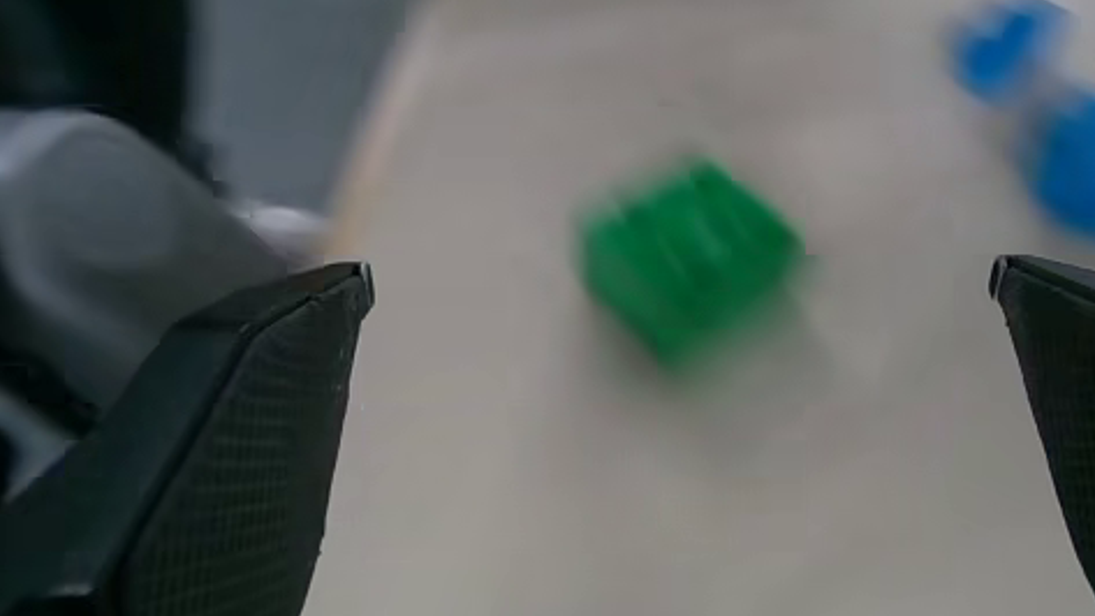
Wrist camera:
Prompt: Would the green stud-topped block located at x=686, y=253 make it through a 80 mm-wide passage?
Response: yes

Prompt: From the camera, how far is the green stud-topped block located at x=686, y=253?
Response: Depth: 182 mm.

